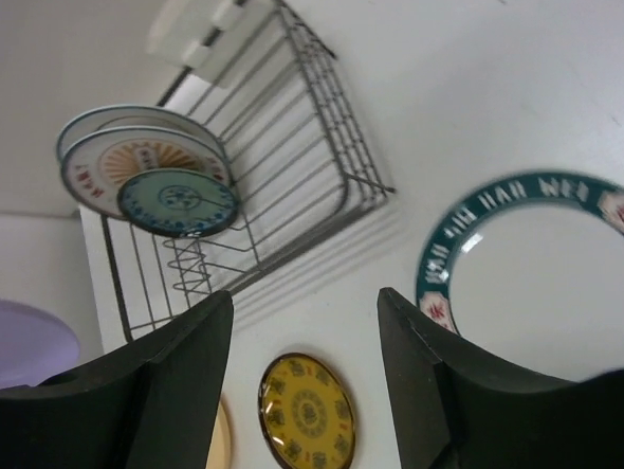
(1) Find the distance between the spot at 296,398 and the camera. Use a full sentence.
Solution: The distance between the lens and the spot at 296,398 is 49.4 cm.
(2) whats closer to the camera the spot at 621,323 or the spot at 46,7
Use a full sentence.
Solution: From the camera's viewpoint, the closer of the spot at 621,323 and the spot at 46,7 is the spot at 621,323.
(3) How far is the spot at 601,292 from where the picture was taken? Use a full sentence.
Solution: The camera is separated from the spot at 601,292 by 30.0 cm.
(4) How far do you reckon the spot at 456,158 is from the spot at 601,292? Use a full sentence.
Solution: Between the spot at 456,158 and the spot at 601,292, the distance is 15.8 cm.
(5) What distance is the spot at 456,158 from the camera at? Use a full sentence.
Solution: The distance from the camera to the spot at 456,158 is 37.6 cm.
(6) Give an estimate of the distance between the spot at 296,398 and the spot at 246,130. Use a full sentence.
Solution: The Euclidean distance from the spot at 296,398 to the spot at 246,130 measures 34.5 cm.
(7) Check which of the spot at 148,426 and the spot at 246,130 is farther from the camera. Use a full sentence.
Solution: Of the spot at 148,426 and the spot at 246,130, the one with the larger depth is the spot at 246,130.
